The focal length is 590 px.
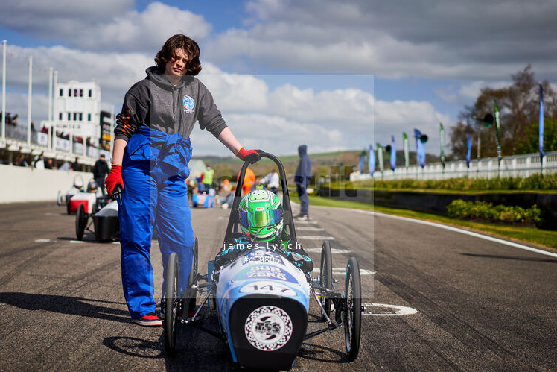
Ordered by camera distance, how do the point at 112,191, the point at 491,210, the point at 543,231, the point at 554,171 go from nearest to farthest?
the point at 112,191 < the point at 543,231 < the point at 491,210 < the point at 554,171

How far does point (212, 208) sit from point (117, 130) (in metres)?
18.8

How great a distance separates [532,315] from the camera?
18.3ft

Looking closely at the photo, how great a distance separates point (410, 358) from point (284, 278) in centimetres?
121

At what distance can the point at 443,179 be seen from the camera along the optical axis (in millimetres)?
35565

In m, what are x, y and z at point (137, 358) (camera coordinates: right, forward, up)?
(-0.93, 3.89, -1.13)

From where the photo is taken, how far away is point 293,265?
3.98 meters

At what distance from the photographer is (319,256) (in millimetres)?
9231

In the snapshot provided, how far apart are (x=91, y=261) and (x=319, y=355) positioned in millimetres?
4943

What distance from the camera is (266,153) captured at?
185 inches

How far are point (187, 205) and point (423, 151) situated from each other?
46803mm

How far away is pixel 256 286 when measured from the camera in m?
3.37

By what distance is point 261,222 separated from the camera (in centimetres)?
456

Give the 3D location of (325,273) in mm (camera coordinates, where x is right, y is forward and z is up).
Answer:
(386, 4953, -724)

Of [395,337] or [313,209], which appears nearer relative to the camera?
[395,337]

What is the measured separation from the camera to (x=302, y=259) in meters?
4.43

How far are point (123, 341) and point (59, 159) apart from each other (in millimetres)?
51436

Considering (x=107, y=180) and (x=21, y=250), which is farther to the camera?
(x=21, y=250)

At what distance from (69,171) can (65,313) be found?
3194 centimetres

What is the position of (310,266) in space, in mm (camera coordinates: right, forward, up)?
(236, 4352, -587)

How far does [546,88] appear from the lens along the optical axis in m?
67.7

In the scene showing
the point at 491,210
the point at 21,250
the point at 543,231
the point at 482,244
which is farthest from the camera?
the point at 491,210

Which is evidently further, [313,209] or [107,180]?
[313,209]
